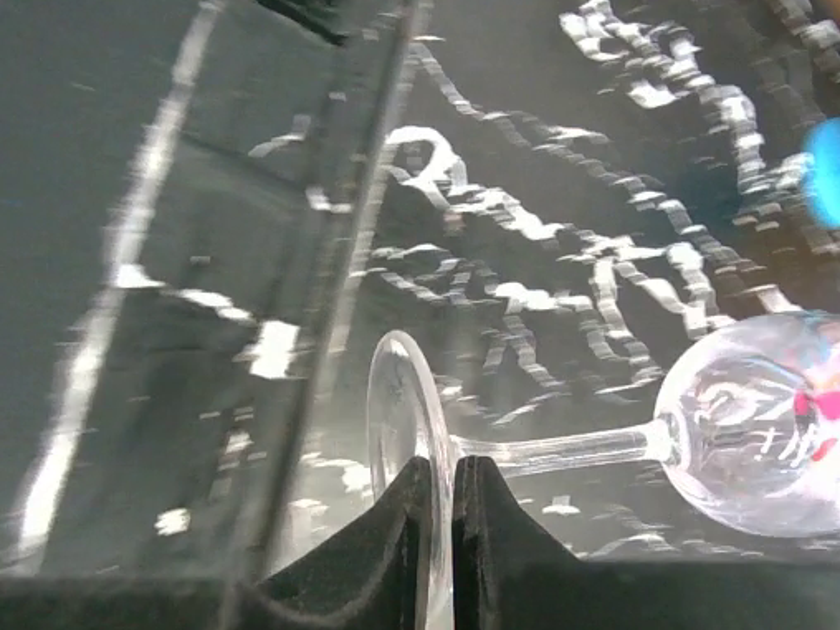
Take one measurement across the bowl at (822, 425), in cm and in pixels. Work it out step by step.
Real size ≈ 6.6 cm
Edge pixels: (804, 311), (835, 532)
Size in pixels = sqrt((835 - 804)^2 + (532 - 311)^2) = 223 px
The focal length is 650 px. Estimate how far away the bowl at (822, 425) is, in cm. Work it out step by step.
Distance from the camera = focal length * real size / size in pixels = 650 * 6.6 / 223 = 19.2 cm
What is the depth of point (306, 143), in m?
0.247
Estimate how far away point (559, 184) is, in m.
0.315
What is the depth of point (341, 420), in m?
0.255
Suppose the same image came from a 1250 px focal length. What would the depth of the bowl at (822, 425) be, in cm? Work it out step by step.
Distance from the camera = focal length * real size / size in pixels = 1250 * 6.6 / 223 = 37.0 cm
